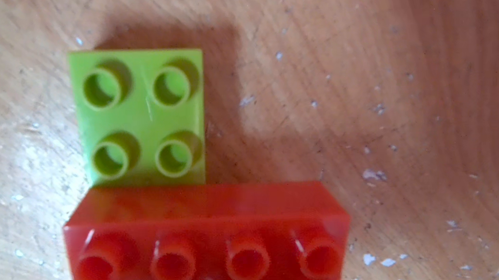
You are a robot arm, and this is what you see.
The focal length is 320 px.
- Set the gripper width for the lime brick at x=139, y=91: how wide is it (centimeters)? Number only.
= 3.1
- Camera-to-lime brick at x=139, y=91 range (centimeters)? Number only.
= 7.9
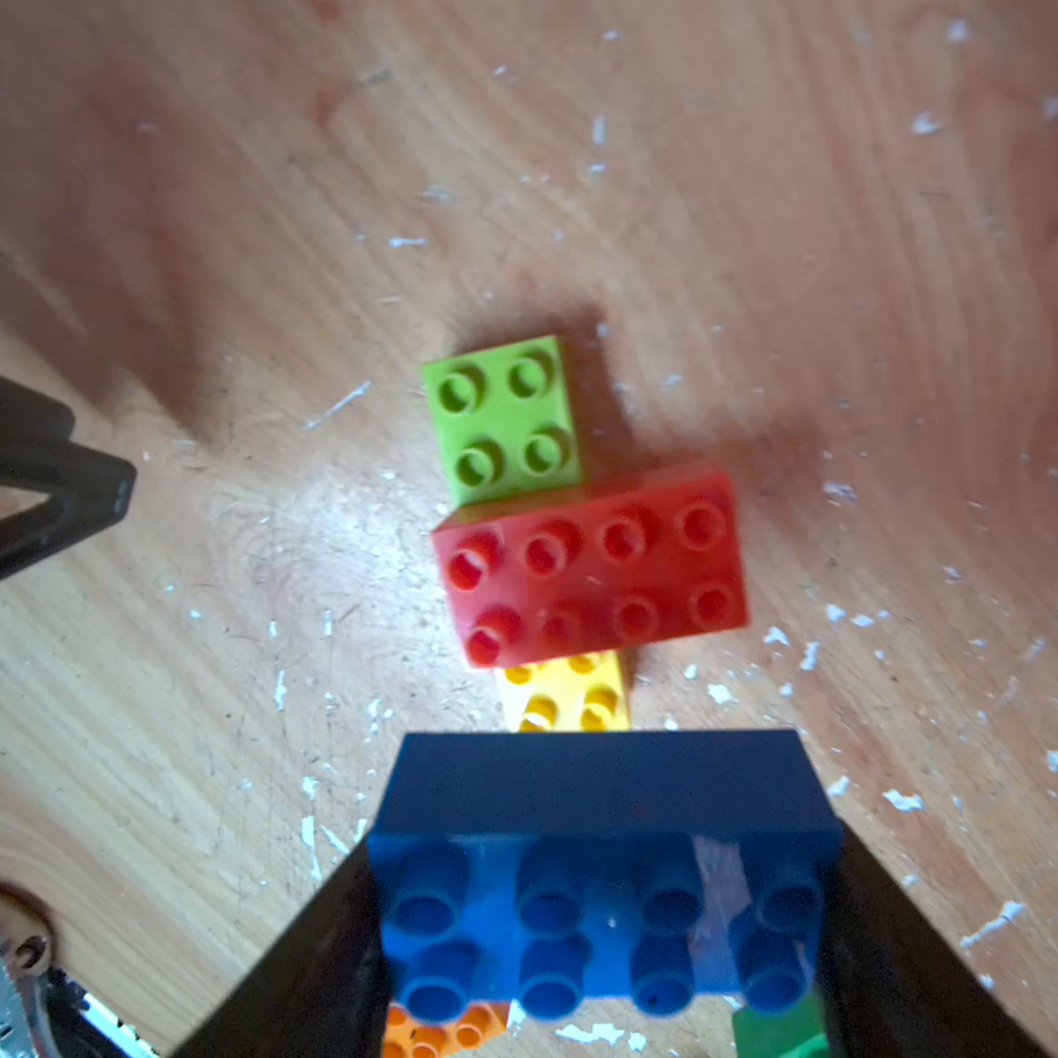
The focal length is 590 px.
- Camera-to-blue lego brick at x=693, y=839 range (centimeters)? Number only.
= 7.6
